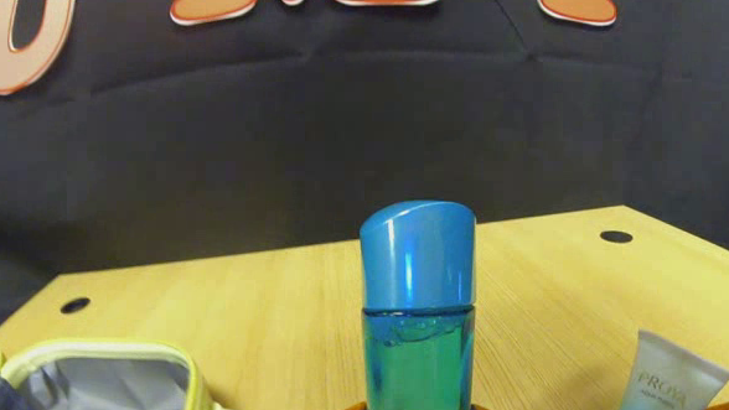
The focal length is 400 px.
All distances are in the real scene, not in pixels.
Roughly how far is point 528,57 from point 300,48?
0.356m

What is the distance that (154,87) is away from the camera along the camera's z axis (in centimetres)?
50.8

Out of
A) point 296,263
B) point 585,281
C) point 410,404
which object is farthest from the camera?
point 296,263

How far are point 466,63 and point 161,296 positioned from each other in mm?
607

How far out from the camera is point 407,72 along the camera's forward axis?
0.569m

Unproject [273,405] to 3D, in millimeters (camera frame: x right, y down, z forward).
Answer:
(-88, 199, 307)

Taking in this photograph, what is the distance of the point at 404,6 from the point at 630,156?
0.553 m

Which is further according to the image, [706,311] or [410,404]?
[706,311]

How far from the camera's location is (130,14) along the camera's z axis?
1.481 ft

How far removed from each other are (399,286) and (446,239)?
20mm

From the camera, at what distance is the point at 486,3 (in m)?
0.519

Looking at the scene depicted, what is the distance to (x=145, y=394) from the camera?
0.280 m

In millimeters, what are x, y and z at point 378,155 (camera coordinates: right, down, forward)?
(21, -88, 613)

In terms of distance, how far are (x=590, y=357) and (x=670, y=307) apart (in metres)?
0.151

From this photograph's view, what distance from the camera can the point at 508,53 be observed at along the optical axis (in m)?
0.560

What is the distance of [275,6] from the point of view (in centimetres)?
49.5

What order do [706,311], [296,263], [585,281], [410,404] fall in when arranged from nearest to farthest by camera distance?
[410,404] → [706,311] → [585,281] → [296,263]

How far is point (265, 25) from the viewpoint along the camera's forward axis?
1.653 feet

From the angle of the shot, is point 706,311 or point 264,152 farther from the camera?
point 264,152

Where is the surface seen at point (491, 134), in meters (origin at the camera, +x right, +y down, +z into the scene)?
(0.204, -0.135, 0.618)

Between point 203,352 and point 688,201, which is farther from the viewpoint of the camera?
point 688,201

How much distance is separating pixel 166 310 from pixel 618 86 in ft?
2.838

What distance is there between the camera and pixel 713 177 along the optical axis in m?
0.671
